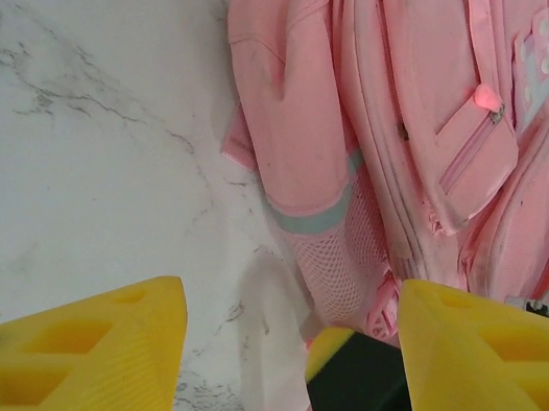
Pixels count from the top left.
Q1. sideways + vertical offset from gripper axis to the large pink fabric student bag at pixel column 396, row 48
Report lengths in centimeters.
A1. right by 4.8, up by 2.8

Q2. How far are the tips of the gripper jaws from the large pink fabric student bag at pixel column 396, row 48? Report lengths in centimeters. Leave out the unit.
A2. 14.3

